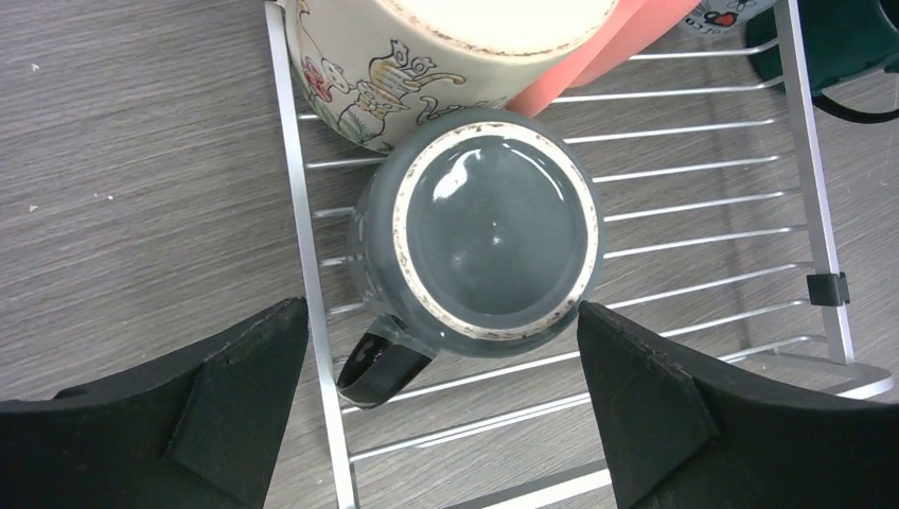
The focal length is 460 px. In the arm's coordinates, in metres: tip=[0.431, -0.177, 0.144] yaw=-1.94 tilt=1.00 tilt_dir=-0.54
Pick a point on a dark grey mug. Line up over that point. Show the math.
Dark grey mug: pixel (476, 238)
Going straight down, the gripper lands at: (441, 312)
Gap right in the picture ≈ 0.009 m
Gap up in the picture ≈ 0.023 m
Picture right, in the arm's axes = (cos(yaw), sin(yaw)) = (cos(-1.94), sin(-1.94)) = (-0.361, -0.933)
Picture up, in the arm's axes = (-sin(yaw), cos(yaw)) = (0.933, -0.361)
Move = gap right × picture right + gap up × picture up = 0.009 × (-0.361, -0.933) + 0.023 × (0.933, -0.361) = (0.018, -0.017) m
Goal = tip + move = (0.431, -0.177) + (0.018, -0.017) = (0.449, -0.194) m
Length of the move = √(0.018² + (-0.017)²) = 0.025 m
Lined up before the move (within 0.02 m)? 0.025 ≥ 0.02, so no
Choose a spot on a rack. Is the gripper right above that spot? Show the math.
Rack: pixel (569, 483)
Going straight down, the gripper lands at: (441, 312)
Gap right in the picture ≈ 0.064 m
Gap up in the picture ≈ -0.072 m
Picture right, in the arm's axes = (cos(yaw), sin(yaw)) = (cos(-1.94), sin(-1.94)) = (-0.361, -0.933)
Picture up, in the arm's axes = (-sin(yaw), cos(yaw)) = (0.933, -0.361)
Move = gap right × picture right + gap up × picture up = 0.064 × (-0.361, -0.933) + (-0.072) × (0.933, -0.361) = (-0.090, -0.034) m
Goal = tip + move = (0.431, -0.177) + (-0.090, -0.034) = (0.341, -0.211) m
Length of the move = √((-0.090)² + (-0.034)²) = 0.096 m
Lined up (within 0.02 m)? 0.096 ≥ 0.02, so no
